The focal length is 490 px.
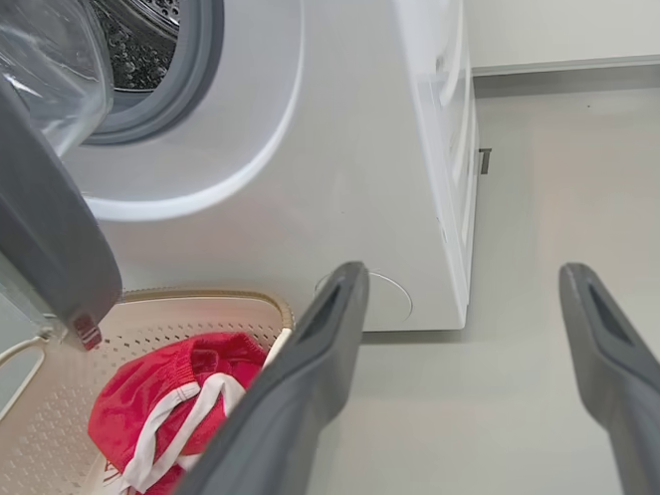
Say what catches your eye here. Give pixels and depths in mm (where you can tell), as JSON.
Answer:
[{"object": "washing machine", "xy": [364, 124], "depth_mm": 403}, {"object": "grey rubber ring", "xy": [200, 24]}]

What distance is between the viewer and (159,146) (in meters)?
0.495

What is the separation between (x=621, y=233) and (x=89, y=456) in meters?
0.717

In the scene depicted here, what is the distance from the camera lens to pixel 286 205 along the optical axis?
0.481 meters

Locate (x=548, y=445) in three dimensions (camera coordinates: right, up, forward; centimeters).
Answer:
(21.5, -20.0, 45.6)

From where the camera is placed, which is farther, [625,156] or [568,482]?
[625,156]

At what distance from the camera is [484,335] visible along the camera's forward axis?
582 millimetres

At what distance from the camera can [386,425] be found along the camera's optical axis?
0.533m

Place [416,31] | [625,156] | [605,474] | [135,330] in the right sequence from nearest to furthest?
[416,31] < [605,474] < [135,330] < [625,156]

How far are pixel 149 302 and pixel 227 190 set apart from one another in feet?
0.581

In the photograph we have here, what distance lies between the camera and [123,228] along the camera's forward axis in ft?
1.818

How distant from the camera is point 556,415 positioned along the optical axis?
477 mm

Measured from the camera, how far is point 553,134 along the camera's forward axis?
0.864 meters

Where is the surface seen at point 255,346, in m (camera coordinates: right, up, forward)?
(-0.081, -0.107, 0.570)

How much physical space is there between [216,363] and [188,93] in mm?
251

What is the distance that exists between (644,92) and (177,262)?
91.6cm

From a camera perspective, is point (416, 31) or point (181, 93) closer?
point (416, 31)

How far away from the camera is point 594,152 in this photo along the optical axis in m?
0.794
